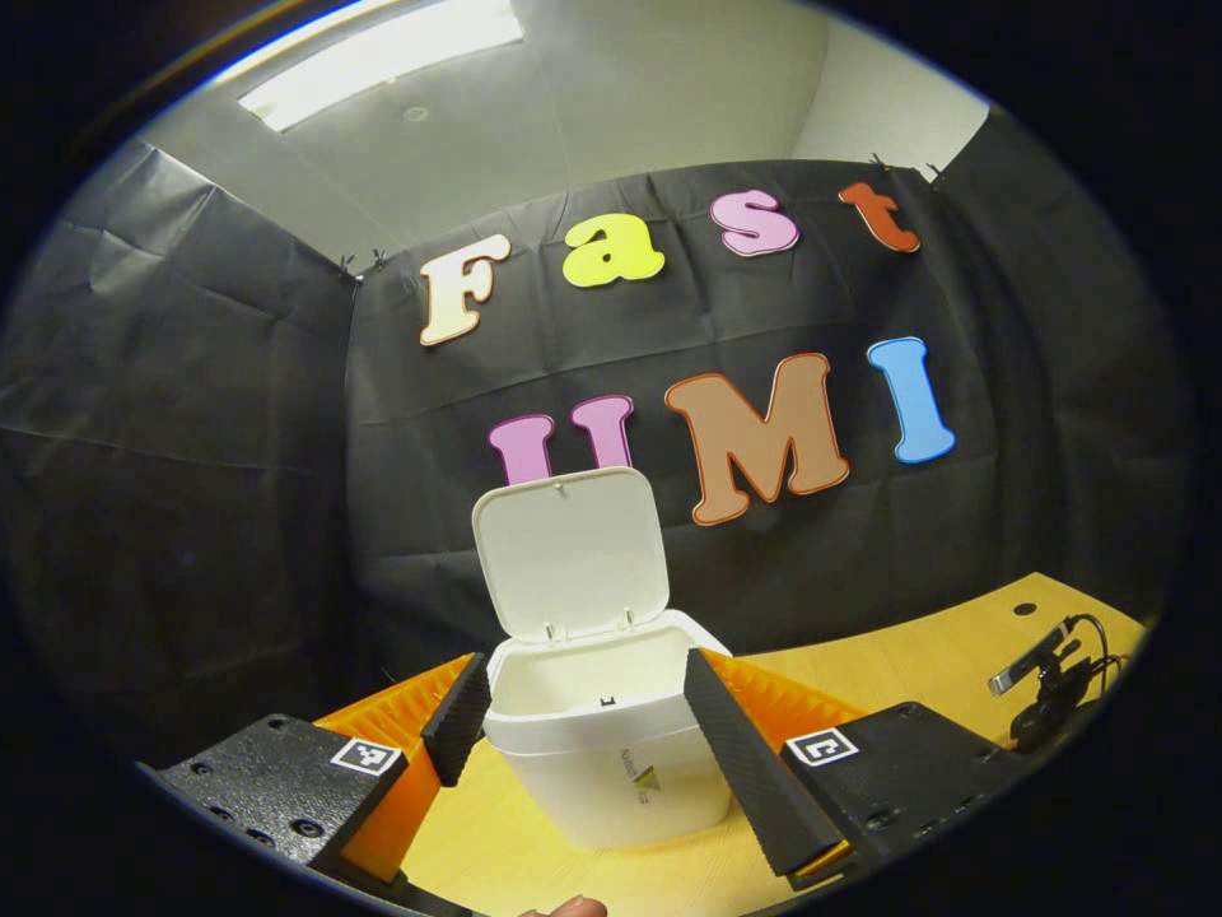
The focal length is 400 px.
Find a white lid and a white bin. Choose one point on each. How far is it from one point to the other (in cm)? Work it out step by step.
White lid: at (568, 533), depth ≈ 39.9 cm
White bin: at (597, 740), depth ≈ 22.8 cm
Offset in the image plane ≈ 15.2 cm
Depth offset = 39.9 - 22.8 = 17.1 cm
Total distance = √(offset in the image plane² + depth offset²) = √(15.2² + 17.1²) = 22.9 cm
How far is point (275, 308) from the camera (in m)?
0.642
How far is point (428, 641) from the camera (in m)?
0.846
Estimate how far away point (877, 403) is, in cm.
61.6
